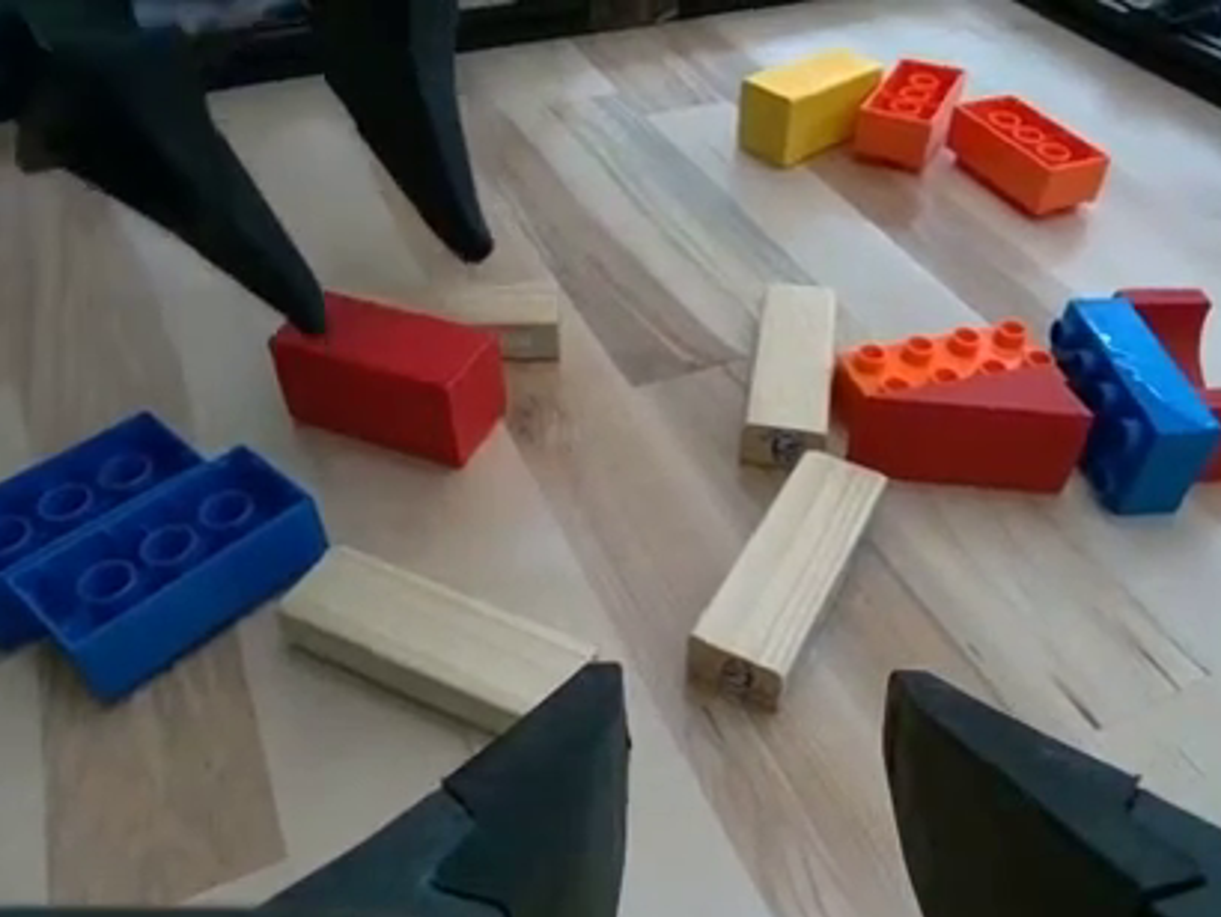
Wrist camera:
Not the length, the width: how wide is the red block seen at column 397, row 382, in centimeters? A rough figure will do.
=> Around 4 cm.
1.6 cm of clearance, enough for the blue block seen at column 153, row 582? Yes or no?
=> No.
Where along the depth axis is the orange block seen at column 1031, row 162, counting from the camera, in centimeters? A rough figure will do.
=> Around 39 cm.
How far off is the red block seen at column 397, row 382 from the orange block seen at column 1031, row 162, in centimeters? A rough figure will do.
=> Around 27 cm.
